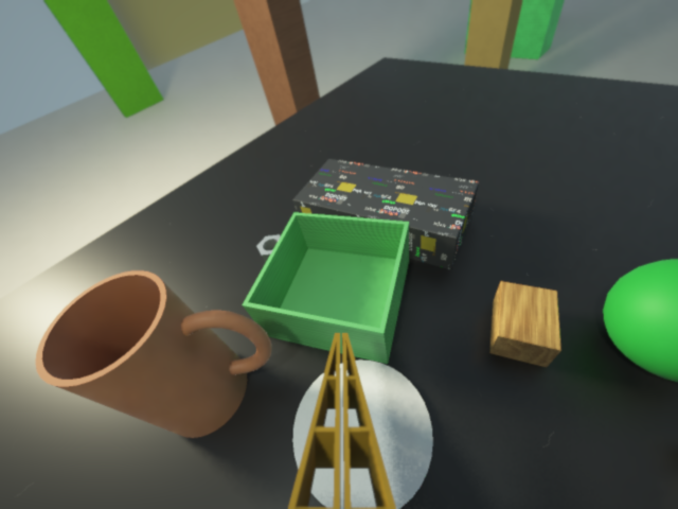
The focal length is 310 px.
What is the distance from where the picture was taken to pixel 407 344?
0.775 ft

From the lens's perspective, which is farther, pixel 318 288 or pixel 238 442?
pixel 318 288

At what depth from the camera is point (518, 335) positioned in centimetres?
19.8

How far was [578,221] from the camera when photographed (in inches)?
11.21

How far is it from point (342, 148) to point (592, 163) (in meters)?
0.293

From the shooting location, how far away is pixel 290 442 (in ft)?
0.675

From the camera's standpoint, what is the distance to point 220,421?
0.709ft

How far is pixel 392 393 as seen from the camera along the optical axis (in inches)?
8.30

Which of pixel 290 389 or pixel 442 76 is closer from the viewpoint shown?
pixel 290 389

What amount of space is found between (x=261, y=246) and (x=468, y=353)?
0.695ft

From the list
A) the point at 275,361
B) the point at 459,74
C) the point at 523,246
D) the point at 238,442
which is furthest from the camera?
the point at 459,74

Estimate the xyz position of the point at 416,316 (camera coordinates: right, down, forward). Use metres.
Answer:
(0.063, 0.050, 0.250)

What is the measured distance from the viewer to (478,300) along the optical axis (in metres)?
0.250

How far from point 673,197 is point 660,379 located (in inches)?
7.50

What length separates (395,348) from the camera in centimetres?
23.6

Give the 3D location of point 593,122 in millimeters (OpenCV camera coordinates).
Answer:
(313, -162, 379)

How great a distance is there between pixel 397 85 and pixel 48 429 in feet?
2.057
